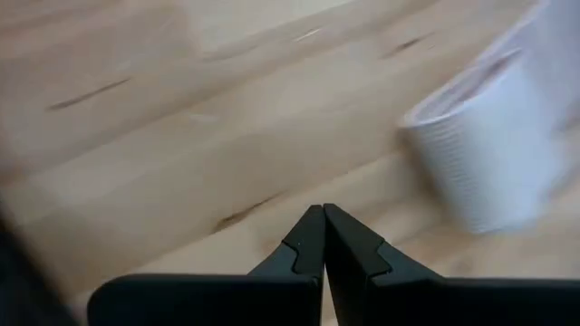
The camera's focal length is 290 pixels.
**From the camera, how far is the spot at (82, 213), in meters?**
0.137 m.

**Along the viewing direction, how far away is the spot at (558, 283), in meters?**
0.034 m.

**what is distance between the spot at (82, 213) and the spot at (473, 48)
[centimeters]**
23.0 cm.

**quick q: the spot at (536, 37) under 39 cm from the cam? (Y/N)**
Y.

